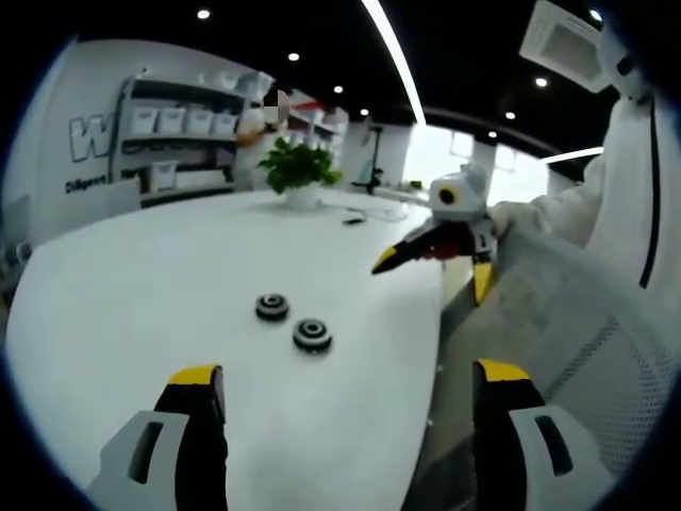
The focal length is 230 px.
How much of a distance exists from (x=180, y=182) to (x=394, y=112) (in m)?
5.05

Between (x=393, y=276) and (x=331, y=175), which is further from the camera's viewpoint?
(x=331, y=175)

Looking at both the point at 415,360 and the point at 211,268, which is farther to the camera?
the point at 211,268

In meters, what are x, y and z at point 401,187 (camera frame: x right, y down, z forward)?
(1.111, -1.459, 4.238)

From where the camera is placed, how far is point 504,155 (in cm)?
395.7

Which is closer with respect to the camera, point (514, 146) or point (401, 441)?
point (401, 441)

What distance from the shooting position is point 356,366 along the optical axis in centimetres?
21.8

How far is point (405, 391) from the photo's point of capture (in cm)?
19.2

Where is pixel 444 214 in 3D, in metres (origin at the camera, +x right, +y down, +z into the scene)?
(0.137, -0.065, 0.290)

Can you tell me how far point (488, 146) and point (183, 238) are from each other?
588.3 cm

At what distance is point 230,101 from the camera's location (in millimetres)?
1886

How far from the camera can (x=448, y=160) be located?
4.59 meters

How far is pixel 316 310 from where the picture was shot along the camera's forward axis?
30.3 centimetres

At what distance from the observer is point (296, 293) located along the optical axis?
335 mm

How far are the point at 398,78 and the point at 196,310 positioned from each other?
14.991 feet

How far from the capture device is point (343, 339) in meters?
0.26

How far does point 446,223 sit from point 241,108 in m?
2.91

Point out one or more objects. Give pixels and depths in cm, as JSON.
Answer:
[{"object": "potted plant", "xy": [300, 170], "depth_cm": 84.4}]
